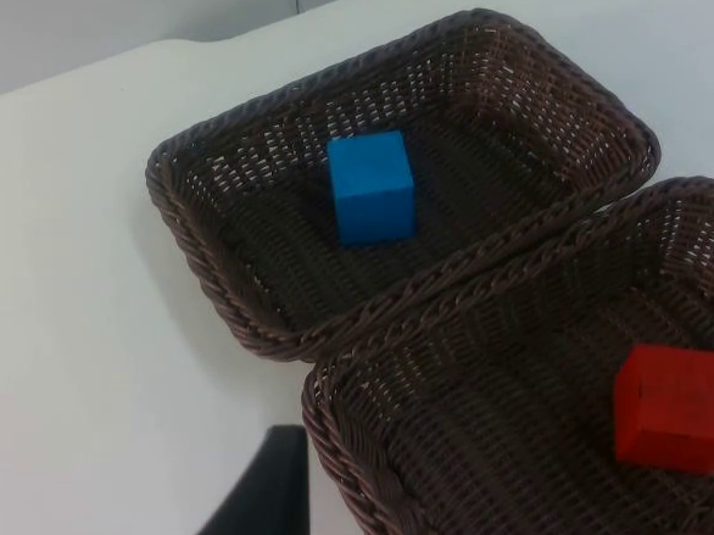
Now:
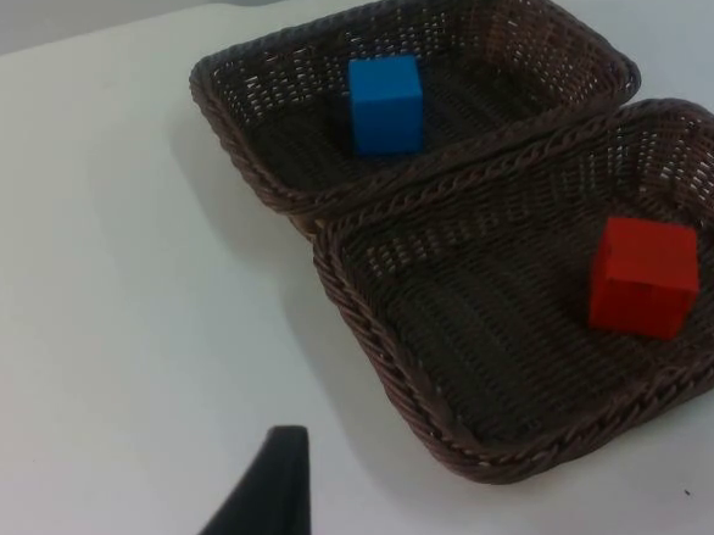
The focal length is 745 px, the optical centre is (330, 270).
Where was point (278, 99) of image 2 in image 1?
[249, 176]
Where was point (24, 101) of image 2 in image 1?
out of view
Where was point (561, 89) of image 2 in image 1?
[566, 150]
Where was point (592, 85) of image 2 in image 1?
[603, 150]
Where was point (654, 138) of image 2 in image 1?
[678, 221]
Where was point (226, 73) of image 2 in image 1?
[187, 158]
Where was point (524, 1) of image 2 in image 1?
[520, 45]
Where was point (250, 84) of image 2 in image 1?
[216, 166]
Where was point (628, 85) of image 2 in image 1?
[646, 162]
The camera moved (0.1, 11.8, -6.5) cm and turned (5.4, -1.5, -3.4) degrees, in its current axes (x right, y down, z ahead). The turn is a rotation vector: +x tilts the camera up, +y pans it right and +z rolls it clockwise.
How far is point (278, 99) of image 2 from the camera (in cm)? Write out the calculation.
Match in image 1: (249, 176)
Lens distortion: small
Corrected for the turn = (249, 176) rotated by (-5.4, 1.5, 3.4) degrees = (273, 243)
Shift in y = 243 - 99 = 144 px
Pixels from centre = 243 - 270 = -27 px
Depth = (focal length × move down - pixels from centre × move ahead) / shift = (745 × 11.8 - (-27) × (-6.5)) / 144 = (8791 - 175.5) / 144 = 8615.5 / 144 = 59.8 cm
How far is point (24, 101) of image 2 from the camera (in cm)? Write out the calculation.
Match in image 1: out of view, so can't triangulate
Estimated depth ≈ 65.6 cm
